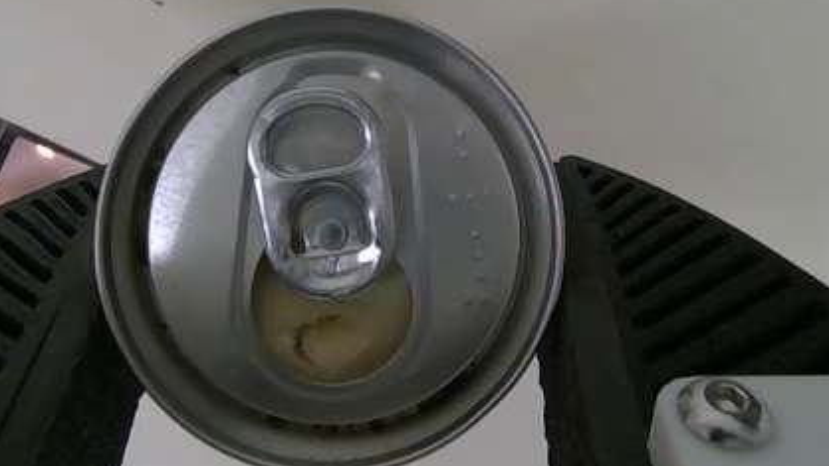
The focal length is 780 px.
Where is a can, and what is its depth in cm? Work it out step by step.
Pixel: (332, 211)
Endpoints: (98, 241), (562, 241)
Size in pixels = 562 - 98 = 464 px
Physical size ≈ 5.3 cm
Distance = focal length × physical size / size in pixels = 780 × 5.3 / 464 = 8.9 cm
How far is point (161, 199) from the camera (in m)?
0.090
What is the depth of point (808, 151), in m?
0.251
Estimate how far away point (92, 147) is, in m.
0.244
